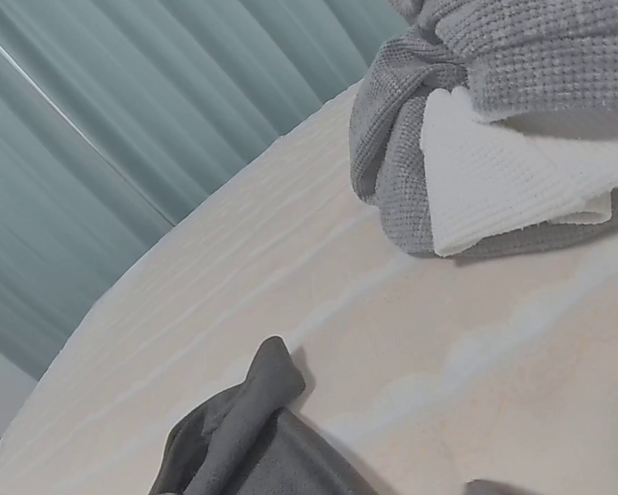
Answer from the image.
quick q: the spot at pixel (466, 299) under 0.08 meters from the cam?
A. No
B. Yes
A

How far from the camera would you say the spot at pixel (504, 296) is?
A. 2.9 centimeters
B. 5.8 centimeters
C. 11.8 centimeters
C

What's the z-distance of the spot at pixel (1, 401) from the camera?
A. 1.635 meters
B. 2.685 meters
A

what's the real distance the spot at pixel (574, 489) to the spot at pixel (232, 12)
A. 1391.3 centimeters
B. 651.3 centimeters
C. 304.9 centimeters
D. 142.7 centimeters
D

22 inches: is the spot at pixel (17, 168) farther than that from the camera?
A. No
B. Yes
B

